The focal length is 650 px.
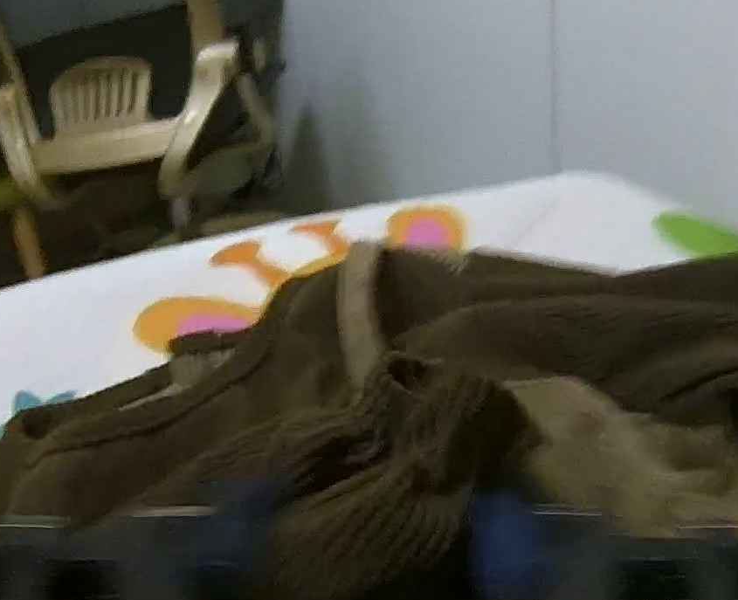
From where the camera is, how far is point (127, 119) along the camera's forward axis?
1030 mm

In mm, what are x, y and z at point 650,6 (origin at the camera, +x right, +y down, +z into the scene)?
(346, -365, 692)

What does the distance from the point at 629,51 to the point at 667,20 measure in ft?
0.25

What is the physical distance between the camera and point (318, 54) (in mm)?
1424

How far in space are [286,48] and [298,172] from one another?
336 mm

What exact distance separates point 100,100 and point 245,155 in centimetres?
28.1

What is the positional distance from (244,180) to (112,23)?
400mm

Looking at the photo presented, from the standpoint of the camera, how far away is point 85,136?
3.396ft

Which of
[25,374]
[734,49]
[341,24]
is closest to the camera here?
[25,374]

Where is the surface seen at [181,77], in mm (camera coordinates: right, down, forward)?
(-321, -383, 1038)

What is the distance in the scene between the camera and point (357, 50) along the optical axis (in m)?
1.28

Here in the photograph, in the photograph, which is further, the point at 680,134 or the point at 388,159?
the point at 388,159

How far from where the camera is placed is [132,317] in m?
0.32

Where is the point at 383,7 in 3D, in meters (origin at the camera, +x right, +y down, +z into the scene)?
(0.028, -0.558, 1.153)

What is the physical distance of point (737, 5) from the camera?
59.1 centimetres

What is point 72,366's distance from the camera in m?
0.29

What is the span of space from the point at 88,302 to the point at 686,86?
69.9 cm

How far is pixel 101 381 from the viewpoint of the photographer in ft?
0.92

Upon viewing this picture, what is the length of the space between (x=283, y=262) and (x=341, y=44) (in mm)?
1099

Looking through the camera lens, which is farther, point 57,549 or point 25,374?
point 25,374

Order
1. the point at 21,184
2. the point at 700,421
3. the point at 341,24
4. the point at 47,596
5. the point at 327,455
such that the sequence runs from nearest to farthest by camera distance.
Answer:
1. the point at 47,596
2. the point at 327,455
3. the point at 700,421
4. the point at 21,184
5. the point at 341,24

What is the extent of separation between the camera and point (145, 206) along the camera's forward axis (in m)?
1.11

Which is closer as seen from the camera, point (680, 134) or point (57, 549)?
point (57, 549)
